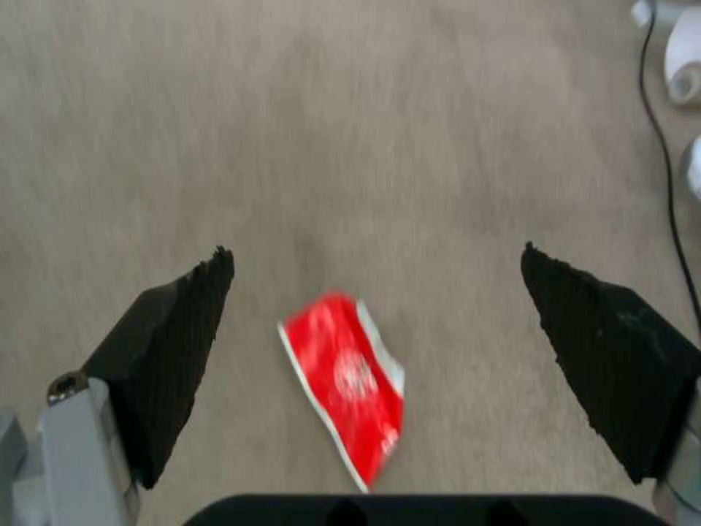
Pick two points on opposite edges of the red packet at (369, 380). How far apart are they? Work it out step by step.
Actual span ≈ 9.8 cm
Opposite edges: (316, 410), (399, 364)
Span in pixels = √((399 - 316)² + (410 - 364)²) = 95 px
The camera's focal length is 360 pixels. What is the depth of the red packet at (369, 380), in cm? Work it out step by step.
Distance from the camera = focal length · actual span / span in pixels = 360 · 9.8 / 95 = 37.1 cm
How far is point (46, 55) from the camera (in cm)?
53.5
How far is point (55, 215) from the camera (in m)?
0.443
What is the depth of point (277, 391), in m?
0.404
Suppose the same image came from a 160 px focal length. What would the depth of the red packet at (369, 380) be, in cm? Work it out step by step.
Distance from the camera = focal length · actual span / span in pixels = 160 · 9.8 / 95 = 16.5 cm
